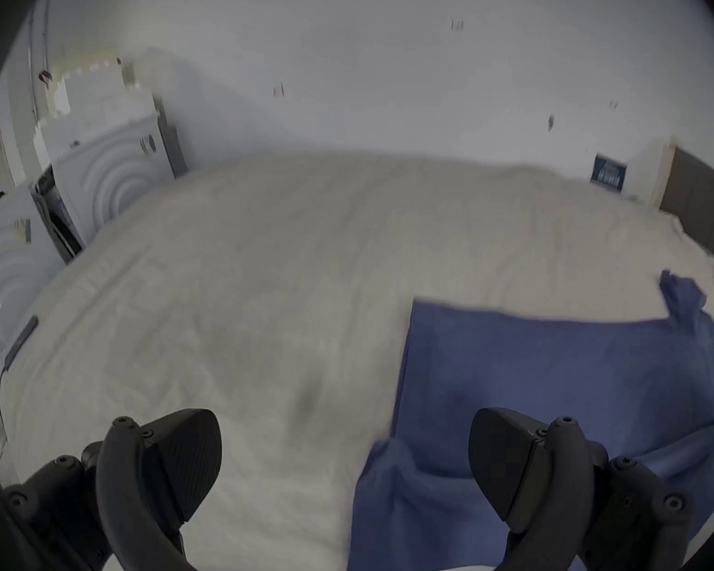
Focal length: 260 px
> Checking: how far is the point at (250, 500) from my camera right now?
The point at (250, 500) sits about 0.132 metres away.
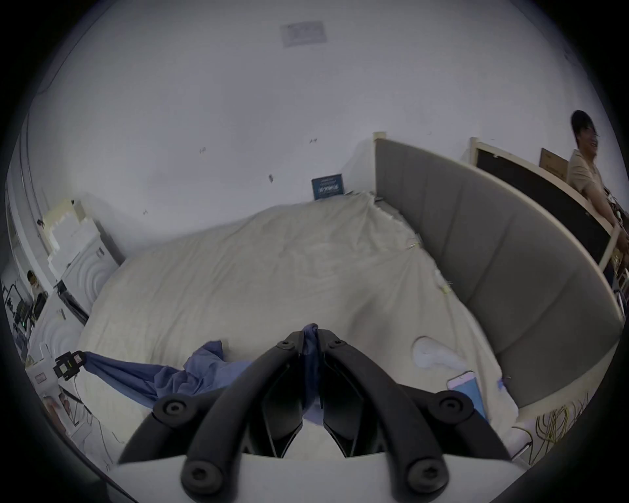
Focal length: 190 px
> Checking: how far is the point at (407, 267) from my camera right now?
The point at (407, 267) sits about 0.492 metres away.
